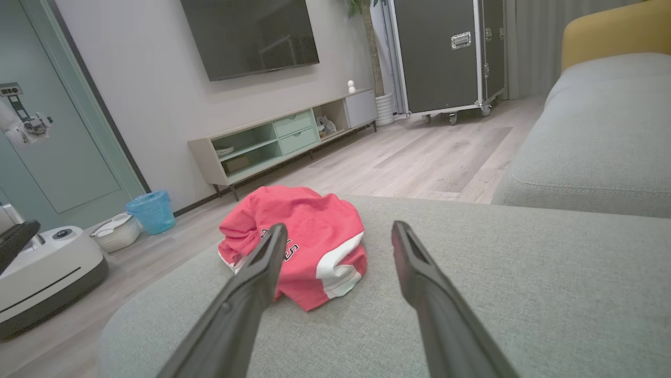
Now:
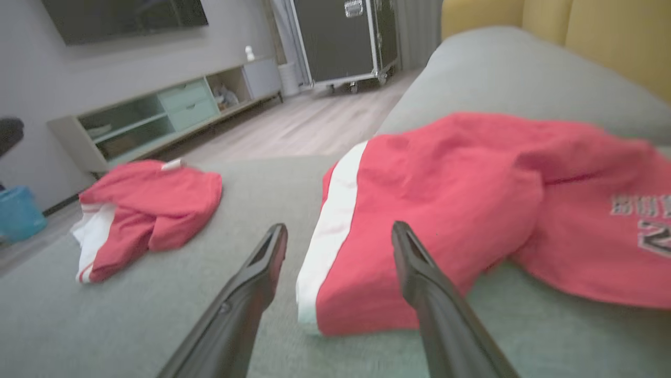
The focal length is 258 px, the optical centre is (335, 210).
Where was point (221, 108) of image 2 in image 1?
[321, 136]
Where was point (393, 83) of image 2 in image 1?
[498, 114]
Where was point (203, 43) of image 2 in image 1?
[313, 78]
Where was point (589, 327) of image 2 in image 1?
out of view
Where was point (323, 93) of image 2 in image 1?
[418, 122]
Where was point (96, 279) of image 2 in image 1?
hidden
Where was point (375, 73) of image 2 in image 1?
[479, 104]
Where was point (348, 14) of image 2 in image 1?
[454, 46]
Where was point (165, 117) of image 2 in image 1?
[276, 142]
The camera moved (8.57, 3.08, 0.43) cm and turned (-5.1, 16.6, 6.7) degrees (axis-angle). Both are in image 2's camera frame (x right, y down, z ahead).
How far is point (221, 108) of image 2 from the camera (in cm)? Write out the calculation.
In image 1: (321, 136)
Lens distortion: small
Without the rotation = (321, 136) rotated by (5.1, -16.6, -6.7) degrees = (230, 111)
Shift in x = 230 - 221 = 9 px, too small to triangulate
Estimated depth ≈ 242.1 cm
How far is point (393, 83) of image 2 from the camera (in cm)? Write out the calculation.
In image 1: (498, 114)
Lens distortion: small
Without the rotation = (498, 114) rotated by (5.1, -16.6, -6.7) degrees = (400, 87)
Shift in x = 400 - 393 = 7 px, too small to triangulate
Estimated depth ≈ 263.0 cm
